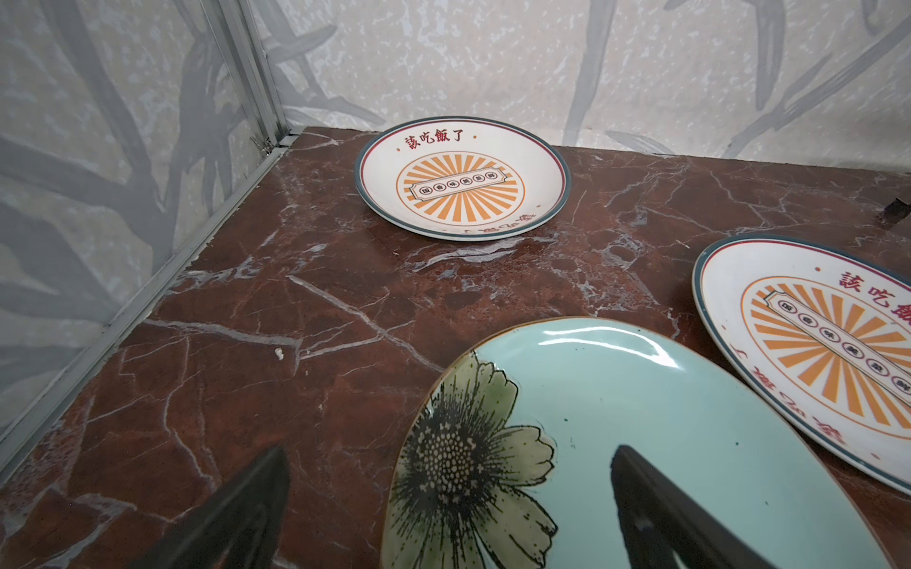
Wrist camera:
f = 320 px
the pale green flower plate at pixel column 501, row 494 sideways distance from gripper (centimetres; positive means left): -2.1
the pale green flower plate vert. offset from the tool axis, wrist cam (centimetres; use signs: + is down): +5.7
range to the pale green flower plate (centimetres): 14.4
